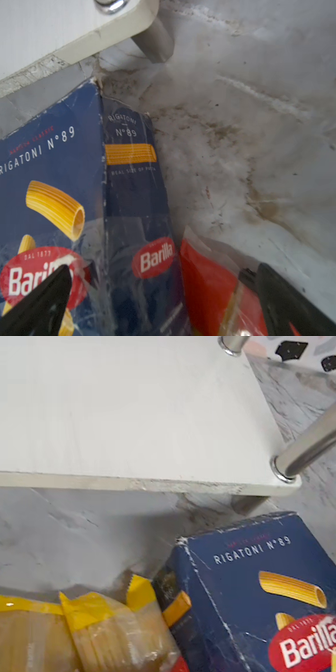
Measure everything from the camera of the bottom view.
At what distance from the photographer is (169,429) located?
0.359m

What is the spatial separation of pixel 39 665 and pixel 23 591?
6.2cm

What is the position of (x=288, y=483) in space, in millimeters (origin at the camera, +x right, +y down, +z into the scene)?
(113, -16, 404)

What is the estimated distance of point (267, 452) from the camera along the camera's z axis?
1.355 feet

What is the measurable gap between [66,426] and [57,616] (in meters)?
0.134

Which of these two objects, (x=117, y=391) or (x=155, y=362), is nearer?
(x=117, y=391)

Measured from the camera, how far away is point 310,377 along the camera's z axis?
2.284 feet

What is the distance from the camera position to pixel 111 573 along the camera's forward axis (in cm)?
33.3

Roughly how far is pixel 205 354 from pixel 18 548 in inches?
11.04

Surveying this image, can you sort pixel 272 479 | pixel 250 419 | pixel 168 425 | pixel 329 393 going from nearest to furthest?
pixel 168 425 → pixel 272 479 → pixel 250 419 → pixel 329 393

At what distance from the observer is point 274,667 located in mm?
272

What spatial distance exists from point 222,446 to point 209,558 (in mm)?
119

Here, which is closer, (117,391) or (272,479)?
(117,391)

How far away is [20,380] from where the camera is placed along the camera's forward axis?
30.2 centimetres

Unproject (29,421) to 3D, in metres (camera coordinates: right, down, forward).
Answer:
(-0.104, -0.056, 0.288)

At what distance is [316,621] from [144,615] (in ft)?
0.434

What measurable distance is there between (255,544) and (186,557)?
0.070m

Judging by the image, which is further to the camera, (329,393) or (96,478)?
(329,393)

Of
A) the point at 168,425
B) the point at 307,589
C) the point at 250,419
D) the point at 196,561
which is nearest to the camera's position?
the point at 196,561

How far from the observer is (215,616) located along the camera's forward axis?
276 millimetres

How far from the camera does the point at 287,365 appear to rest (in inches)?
27.78

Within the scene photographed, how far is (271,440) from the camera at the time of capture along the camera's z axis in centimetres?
42.7

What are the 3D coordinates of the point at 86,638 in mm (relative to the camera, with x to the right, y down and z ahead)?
(-57, 88, 263)
